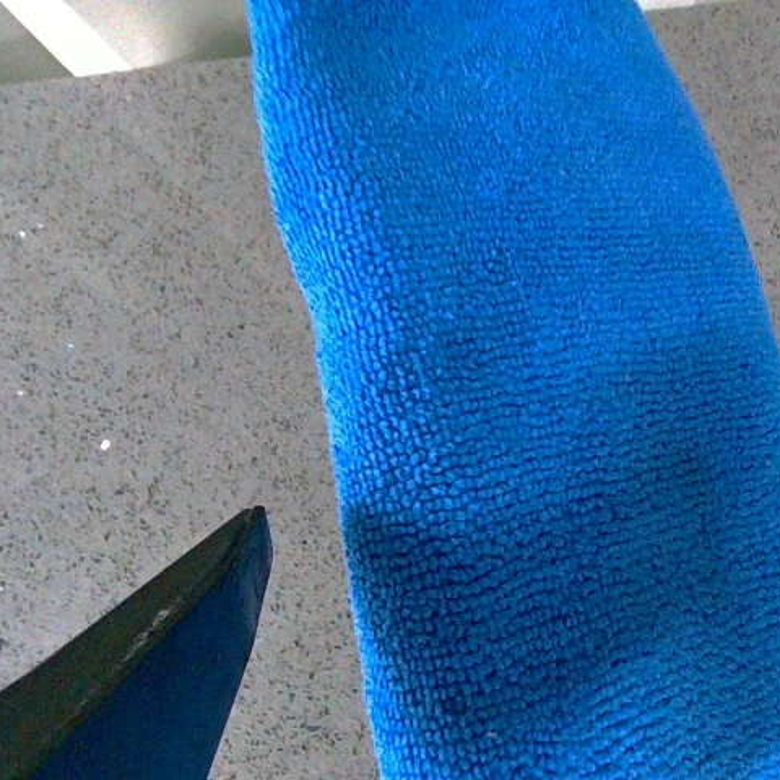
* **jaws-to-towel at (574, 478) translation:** 1 cm right, 0 cm up, 1 cm forward
